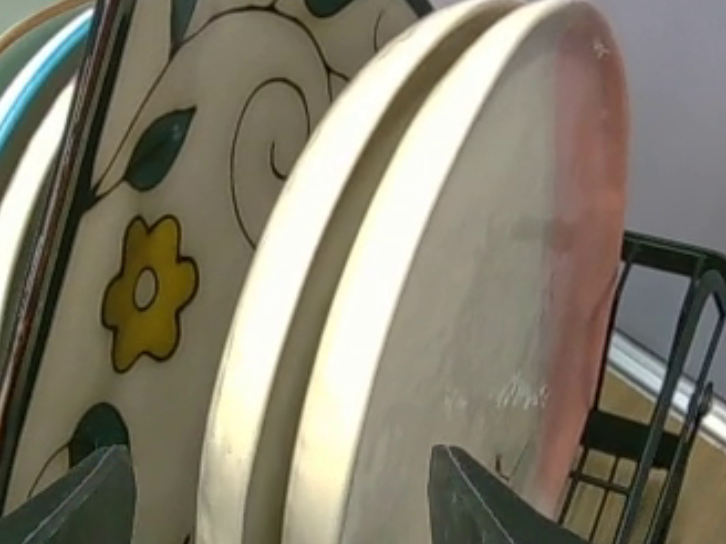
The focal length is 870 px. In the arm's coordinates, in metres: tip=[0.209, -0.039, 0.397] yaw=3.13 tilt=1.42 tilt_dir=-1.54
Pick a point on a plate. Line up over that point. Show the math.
Plate: pixel (510, 162)
Going straight down, the gripper lands at: (292, 491)
Offset right in the picture ≈ 0.047 m
Offset up in the picture ≈ 0.076 m
Picture right, in the arm's axes = (cos(yaw), sin(yaw)) = (cos(3.13), sin(3.13)) = (-1.000, 0.012)
Picture up, in the arm's axes = (-sin(yaw), cos(yaw)) = (-0.012, -1.000)
Move = offset right × picture right + offset up × picture up = 0.047 × (-1.000, 0.012) + 0.076 × (-0.012, -1.000) = (-0.048, -0.075) m
Target = tip + move = (0.209, -0.039) + (-0.048, -0.075) = (0.161, -0.114) m
Distance to move = √((-0.048)² + (-0.075)²) = 0.089 m
Already lined up (within 0.02 m)? 0.089 ≥ 0.02, so no
